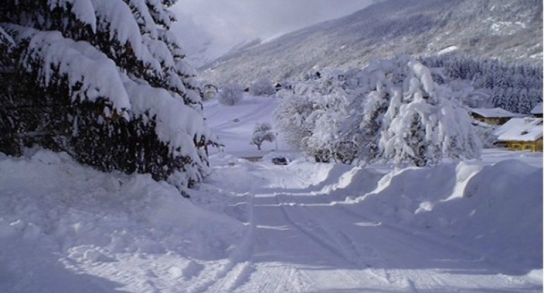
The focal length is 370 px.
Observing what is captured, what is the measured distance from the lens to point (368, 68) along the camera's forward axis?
53.8 ft

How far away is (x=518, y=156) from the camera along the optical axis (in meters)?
6.39

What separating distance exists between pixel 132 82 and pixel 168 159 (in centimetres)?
188

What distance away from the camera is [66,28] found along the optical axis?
6.96m

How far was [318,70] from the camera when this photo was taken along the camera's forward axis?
109 feet

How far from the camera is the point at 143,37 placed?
30.9ft

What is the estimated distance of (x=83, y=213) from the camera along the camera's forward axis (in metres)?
6.58

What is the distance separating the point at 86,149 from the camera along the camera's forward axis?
26.8ft

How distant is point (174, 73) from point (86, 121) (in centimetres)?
427

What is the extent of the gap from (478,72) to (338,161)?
55.4 meters

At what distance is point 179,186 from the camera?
1073 cm

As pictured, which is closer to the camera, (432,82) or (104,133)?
(104,133)

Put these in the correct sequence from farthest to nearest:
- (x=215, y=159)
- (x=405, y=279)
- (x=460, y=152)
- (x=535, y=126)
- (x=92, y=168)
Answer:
(x=215, y=159), (x=460, y=152), (x=92, y=168), (x=535, y=126), (x=405, y=279)

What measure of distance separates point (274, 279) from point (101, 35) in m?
5.47

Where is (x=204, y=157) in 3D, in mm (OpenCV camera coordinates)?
(-3165, 497, 17250)

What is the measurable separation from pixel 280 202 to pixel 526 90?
30.0 feet

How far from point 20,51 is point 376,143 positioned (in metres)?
13.1

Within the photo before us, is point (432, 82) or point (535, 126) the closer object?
point (535, 126)

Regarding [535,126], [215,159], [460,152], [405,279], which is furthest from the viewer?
[215,159]

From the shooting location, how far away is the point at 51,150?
8.14 m

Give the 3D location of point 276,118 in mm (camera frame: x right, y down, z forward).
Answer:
(523, -3218, 41875)

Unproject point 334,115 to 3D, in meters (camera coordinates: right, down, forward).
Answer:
(4.39, -2.18, 25.83)

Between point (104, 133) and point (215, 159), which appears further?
point (215, 159)
